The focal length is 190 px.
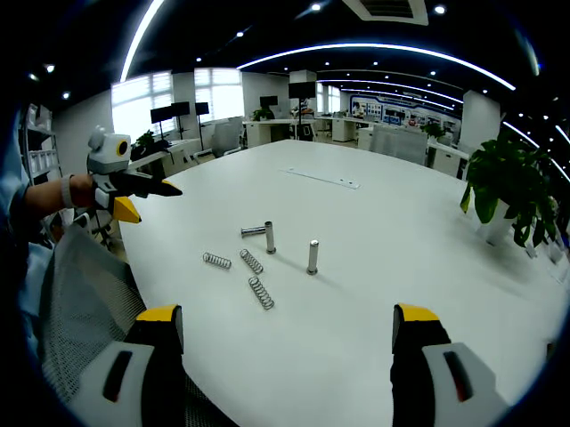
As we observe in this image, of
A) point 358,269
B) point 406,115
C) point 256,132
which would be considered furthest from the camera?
point 406,115

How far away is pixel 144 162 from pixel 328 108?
22.151 feet

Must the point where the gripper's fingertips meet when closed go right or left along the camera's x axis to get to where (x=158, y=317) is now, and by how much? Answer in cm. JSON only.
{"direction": "left", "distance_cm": 7.7}

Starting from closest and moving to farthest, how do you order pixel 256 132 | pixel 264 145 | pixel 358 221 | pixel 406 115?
pixel 358 221
pixel 264 145
pixel 256 132
pixel 406 115

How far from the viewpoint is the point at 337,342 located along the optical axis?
18.4cm

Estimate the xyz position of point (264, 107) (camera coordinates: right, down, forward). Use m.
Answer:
(-0.765, -3.516, 5.038)

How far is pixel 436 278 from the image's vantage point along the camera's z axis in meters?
0.24

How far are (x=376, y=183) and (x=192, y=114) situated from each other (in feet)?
16.08

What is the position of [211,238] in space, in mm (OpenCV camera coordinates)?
(-157, 38, 358)

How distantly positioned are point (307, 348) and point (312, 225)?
0.25 m

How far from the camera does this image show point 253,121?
391.2 centimetres

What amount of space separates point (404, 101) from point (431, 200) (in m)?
7.58

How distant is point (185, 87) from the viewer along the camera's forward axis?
10.929 ft

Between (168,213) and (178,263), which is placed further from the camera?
(168,213)

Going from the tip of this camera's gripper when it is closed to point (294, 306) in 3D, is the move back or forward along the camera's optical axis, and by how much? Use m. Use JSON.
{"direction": "forward", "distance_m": 0.106}

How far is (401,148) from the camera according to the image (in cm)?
112.3

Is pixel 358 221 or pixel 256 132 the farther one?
pixel 256 132

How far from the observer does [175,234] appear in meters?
0.37

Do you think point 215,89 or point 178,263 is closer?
point 178,263

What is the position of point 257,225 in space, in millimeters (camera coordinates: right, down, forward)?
(-65, 11, 393)

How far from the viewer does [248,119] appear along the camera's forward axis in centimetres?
468.9

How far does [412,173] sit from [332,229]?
611 millimetres

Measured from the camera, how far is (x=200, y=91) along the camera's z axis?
146.32 inches

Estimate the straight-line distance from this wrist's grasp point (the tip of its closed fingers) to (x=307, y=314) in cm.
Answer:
11.4

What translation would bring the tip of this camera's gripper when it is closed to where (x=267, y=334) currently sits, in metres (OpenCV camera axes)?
(-0.030, 0.077, 0.072)

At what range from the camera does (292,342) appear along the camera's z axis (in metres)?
0.19

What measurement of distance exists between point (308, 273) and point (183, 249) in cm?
24.4
